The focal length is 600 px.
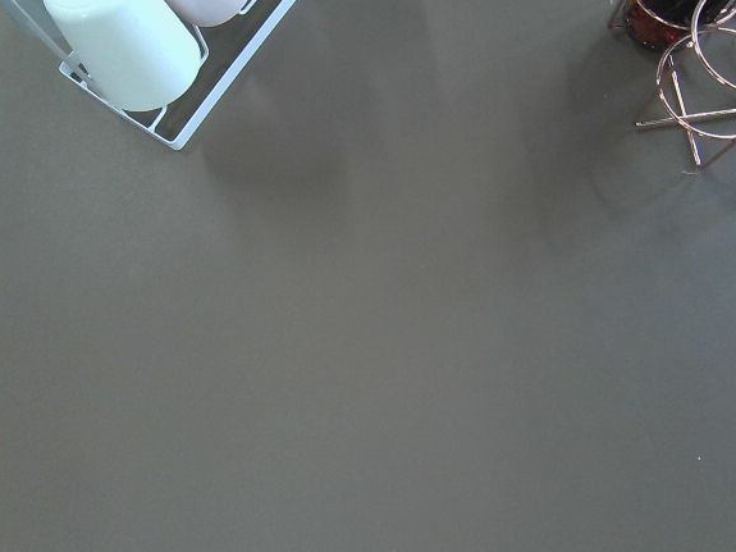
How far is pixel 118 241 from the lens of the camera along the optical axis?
49.2cm

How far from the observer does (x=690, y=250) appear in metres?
0.447

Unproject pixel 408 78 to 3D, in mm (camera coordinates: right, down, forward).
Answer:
(34, -166, 501)

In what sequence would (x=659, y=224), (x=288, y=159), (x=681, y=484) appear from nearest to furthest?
(x=681, y=484), (x=659, y=224), (x=288, y=159)

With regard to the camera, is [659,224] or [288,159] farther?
[288,159]

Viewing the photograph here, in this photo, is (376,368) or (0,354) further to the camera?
(0,354)

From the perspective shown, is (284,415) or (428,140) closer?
(284,415)

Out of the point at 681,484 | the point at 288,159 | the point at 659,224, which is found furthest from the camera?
the point at 288,159

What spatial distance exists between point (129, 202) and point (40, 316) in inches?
4.56

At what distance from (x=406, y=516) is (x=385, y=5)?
418mm

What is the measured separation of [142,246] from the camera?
0.489 meters

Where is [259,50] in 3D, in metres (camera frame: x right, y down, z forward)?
(-0.094, -0.196, 0.520)

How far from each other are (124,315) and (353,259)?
188 millimetres

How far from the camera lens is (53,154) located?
516 mm

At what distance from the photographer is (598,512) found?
0.412 metres

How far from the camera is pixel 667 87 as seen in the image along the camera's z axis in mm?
478

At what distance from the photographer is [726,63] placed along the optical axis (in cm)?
47.8

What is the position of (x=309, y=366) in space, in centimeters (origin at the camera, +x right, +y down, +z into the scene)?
(-4.5, 6.9, 45.5)

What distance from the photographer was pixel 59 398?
46.8 centimetres

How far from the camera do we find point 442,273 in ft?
1.512

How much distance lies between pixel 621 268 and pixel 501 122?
0.150 metres

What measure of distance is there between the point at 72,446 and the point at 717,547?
47.2cm

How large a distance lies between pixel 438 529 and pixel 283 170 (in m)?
0.301
